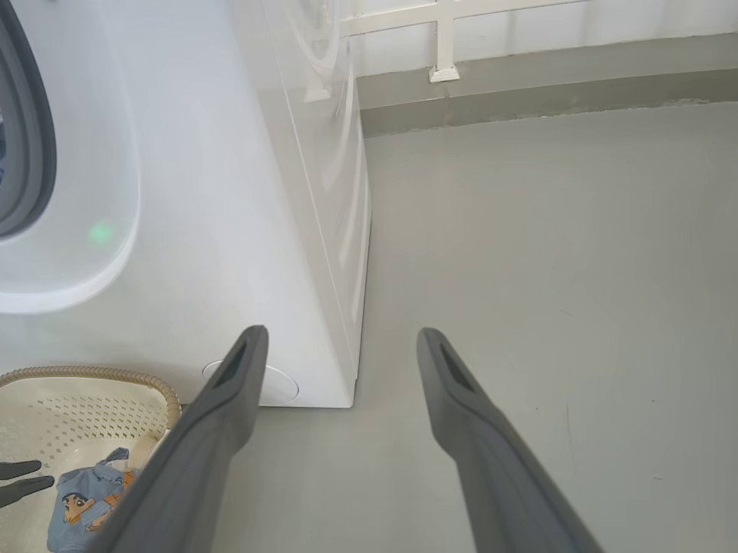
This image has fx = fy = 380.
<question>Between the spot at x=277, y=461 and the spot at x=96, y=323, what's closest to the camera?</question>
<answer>The spot at x=96, y=323.</answer>
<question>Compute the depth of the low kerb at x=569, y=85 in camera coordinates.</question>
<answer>0.851 metres.</answer>
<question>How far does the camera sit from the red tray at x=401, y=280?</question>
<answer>No red tray in this image.</answer>
